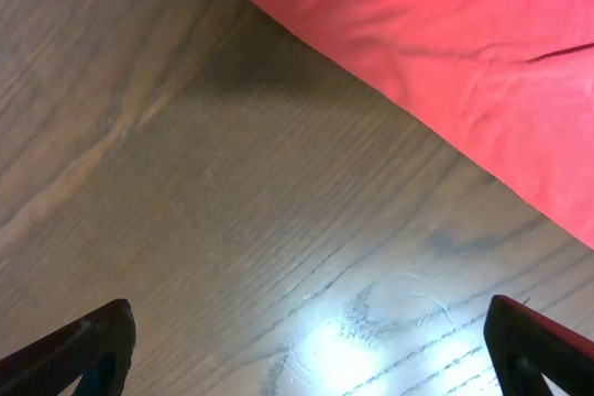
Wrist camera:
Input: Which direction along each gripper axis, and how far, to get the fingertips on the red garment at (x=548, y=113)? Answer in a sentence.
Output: I can touch the red garment at (x=548, y=113) with my fingertips by moving 143 millimeters to the right, 28 millimeters up and 142 millimeters forward.
